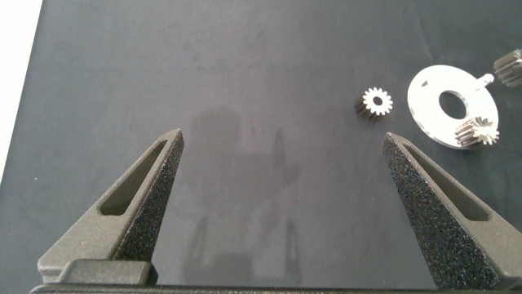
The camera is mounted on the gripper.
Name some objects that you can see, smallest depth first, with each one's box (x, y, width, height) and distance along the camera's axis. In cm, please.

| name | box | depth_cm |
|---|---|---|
| small metal gear | [455, 117, 44, 32] | 35.6 |
| small metal gear | [356, 87, 37, 32] | 37.1 |
| white ring plate | [408, 65, 90, 84] | 40.4 |

